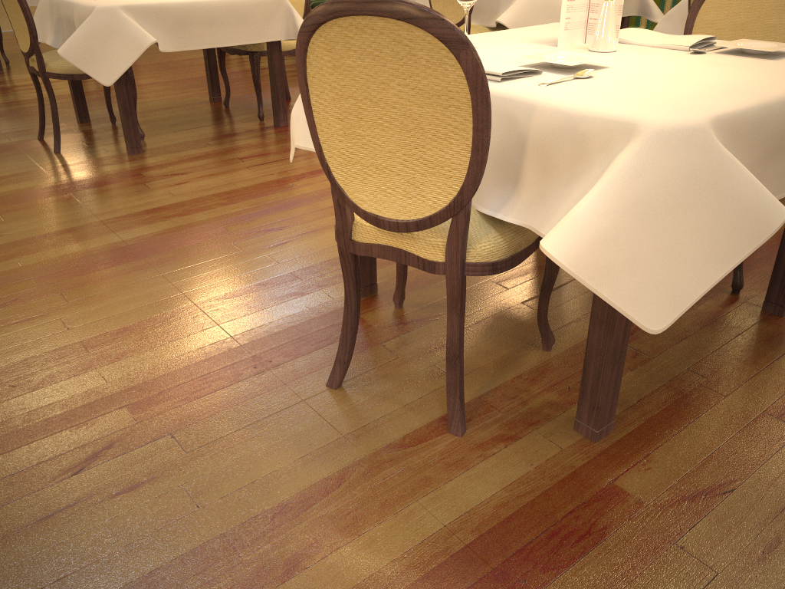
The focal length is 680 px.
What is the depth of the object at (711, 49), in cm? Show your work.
Edges: (691, 52), (724, 46)
Real span ~ 9.3 cm
Span in the image = sqrt((724 - 691)**2 + (52 - 46)**2) = 34 px
Distance from the camera = focal length * real span / span in the image = 680 * 9.3 / 34 = 186.0 cm
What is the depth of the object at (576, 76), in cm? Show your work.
Edges: (539, 83), (592, 73)
Real span ~ 12.1 cm
Span in the image = sqrt((592 - 539)**2 + (83 - 73)**2) = 54 px
Distance from the camera = focal length * real span / span in the image = 680 * 12.1 / 54 = 152.4 cm
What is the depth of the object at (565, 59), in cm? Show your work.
Edges: (519, 58), (611, 62)
Real span ~ 22.6 cm
Span in the image = sqrt((611 - 519)**2 + (62 - 58)**2) = 92 px
Distance from the camera = focal length * real span / span in the image = 680 * 22.6 / 92 = 167.0 cm
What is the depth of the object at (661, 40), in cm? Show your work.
Edges: (619, 35), (714, 44)
Real span ~ 27.8 cm
Span in the image = sqrt((714 - 619)**2 + (44 - 35)**2) = 95 px
Distance from the camera = focal length * real span / span in the image = 680 * 27.8 / 95 = 199.0 cm
